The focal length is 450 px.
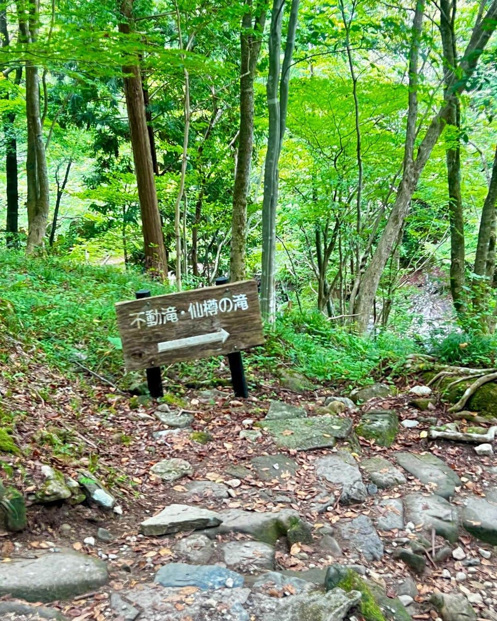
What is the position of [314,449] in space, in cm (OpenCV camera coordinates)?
(62, 130, 417)

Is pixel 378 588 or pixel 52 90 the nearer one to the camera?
pixel 378 588

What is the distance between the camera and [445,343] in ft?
19.0

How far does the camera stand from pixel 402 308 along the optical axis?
1455 cm

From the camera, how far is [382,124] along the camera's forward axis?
10258 mm

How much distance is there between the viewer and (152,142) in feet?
37.7

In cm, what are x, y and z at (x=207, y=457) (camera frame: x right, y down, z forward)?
(-37, 132, 400)

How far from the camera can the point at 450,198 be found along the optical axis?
8492 millimetres

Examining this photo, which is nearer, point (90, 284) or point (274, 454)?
point (274, 454)

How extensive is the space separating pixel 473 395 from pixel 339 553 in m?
2.73

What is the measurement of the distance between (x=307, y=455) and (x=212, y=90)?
409 inches

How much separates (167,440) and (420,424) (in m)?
2.63

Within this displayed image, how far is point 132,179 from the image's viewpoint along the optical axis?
11.8 m

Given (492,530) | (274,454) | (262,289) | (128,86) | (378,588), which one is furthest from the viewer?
(128,86)

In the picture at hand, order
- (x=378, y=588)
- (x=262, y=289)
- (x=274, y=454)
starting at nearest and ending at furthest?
(x=378, y=588) < (x=274, y=454) < (x=262, y=289)

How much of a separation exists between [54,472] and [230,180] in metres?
11.5

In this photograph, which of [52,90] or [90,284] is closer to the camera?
[90,284]

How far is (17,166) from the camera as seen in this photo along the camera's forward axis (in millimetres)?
14406

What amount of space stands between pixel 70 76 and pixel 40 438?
5841 mm

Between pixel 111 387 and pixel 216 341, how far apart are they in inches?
51.8

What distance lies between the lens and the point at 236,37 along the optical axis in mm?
10953

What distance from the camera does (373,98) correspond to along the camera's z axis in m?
9.58

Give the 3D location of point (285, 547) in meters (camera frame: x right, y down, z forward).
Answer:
(0.25, 1.57, 2.95)
